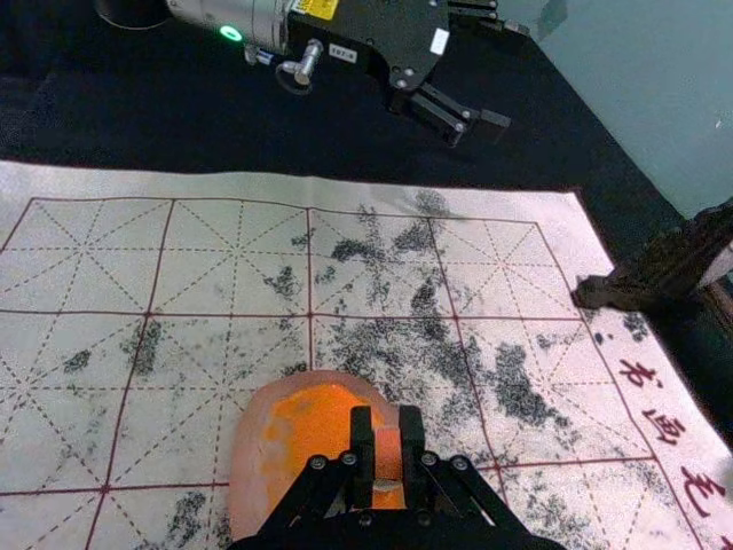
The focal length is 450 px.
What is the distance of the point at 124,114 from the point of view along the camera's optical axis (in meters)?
0.40

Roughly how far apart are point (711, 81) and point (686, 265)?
22.5 centimetres

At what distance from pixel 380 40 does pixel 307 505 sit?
0.25 meters

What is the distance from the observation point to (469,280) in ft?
1.09

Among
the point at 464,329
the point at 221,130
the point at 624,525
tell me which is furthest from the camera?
the point at 221,130

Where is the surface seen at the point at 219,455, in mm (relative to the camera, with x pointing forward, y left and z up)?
(228, 73, -92)

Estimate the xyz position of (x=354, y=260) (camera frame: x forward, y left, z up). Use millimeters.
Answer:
(326, 7, 10)

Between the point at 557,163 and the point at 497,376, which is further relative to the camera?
the point at 557,163

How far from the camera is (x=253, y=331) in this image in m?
0.28

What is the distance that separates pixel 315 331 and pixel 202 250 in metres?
0.10

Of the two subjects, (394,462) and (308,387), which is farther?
(308,387)

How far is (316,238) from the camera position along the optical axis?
0.33 metres

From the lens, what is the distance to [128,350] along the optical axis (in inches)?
10.07

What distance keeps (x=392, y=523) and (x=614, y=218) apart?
15.40 inches

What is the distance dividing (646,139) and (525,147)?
0.430ft

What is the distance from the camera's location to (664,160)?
1.468 ft

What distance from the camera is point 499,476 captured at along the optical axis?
24.1cm

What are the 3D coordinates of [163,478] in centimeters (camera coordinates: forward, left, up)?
(21.7, 9.7, -9.9)

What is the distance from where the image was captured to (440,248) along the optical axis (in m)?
0.35

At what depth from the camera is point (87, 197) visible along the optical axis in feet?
1.07

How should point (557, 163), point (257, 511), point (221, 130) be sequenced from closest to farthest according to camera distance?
1. point (257, 511)
2. point (221, 130)
3. point (557, 163)

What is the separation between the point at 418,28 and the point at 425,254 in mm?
153

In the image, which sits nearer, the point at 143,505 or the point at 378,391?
the point at 143,505
